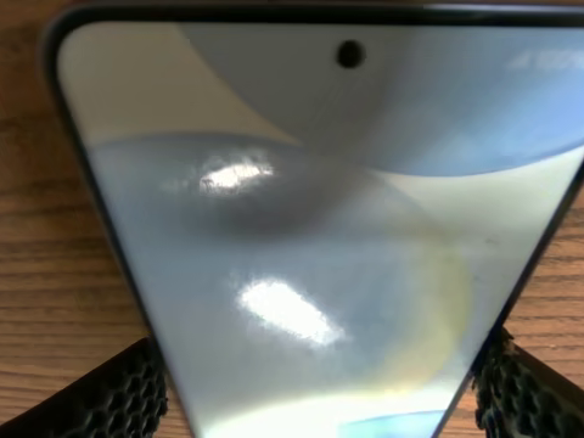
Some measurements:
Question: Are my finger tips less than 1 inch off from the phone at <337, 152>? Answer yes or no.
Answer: No

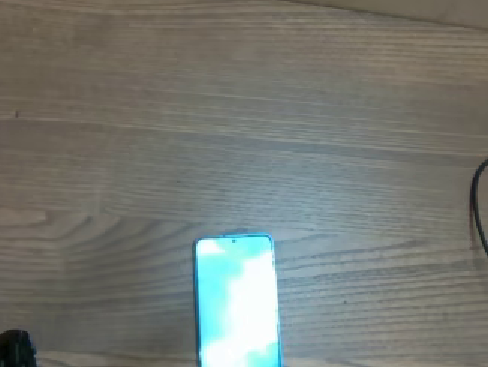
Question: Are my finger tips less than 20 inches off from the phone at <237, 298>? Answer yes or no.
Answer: Yes

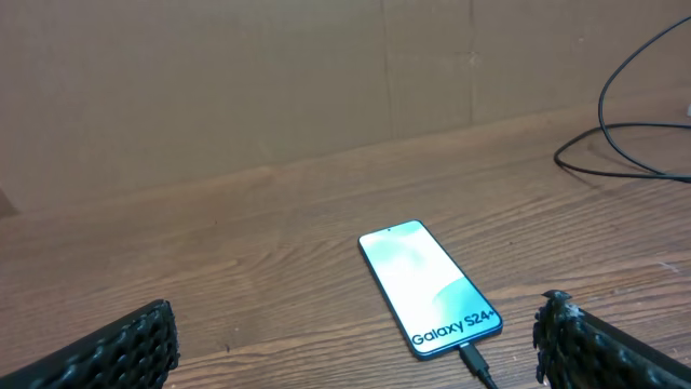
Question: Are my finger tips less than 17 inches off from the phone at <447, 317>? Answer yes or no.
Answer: Yes

